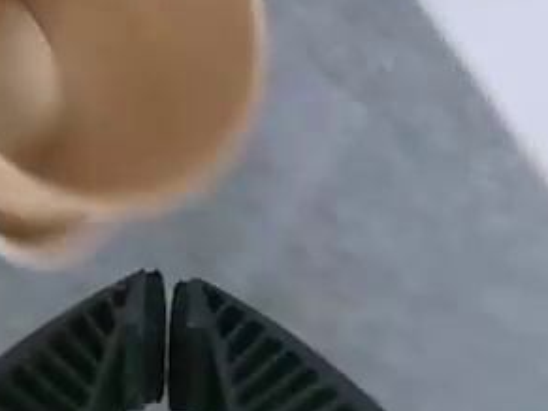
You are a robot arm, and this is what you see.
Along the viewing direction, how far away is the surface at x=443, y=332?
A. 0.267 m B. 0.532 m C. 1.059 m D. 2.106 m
B.
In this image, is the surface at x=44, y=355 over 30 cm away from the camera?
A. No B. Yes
A.
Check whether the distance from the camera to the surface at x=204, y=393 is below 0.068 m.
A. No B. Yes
A.
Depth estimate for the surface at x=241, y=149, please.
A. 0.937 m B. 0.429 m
B.
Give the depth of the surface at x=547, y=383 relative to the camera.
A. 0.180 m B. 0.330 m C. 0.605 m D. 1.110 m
C.
